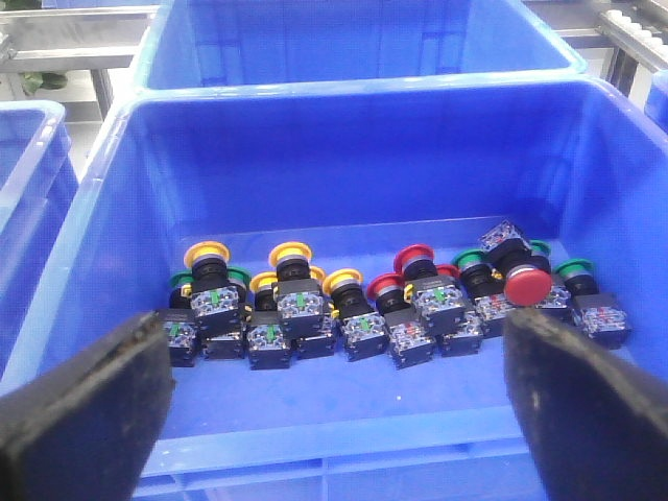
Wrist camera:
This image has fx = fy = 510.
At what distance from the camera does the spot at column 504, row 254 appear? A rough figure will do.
45 cm from the camera.
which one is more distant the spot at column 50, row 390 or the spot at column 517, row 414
It's the spot at column 517, row 414.
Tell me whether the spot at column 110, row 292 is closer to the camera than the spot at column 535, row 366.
no
